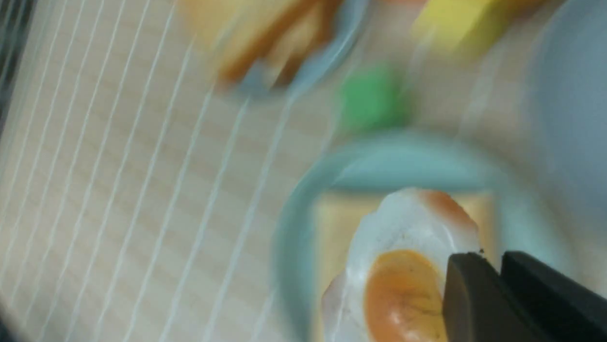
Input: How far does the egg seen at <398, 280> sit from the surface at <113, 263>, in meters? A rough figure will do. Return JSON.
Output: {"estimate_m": 0.46}
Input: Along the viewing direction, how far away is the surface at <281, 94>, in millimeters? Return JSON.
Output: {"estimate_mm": 405}
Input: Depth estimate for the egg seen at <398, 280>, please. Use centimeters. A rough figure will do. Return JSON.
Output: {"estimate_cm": 13}
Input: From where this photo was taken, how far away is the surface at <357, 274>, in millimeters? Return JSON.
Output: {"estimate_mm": 149}
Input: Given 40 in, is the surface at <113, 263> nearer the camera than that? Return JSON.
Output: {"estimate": true}
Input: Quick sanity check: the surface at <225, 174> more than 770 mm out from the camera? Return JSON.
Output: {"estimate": false}
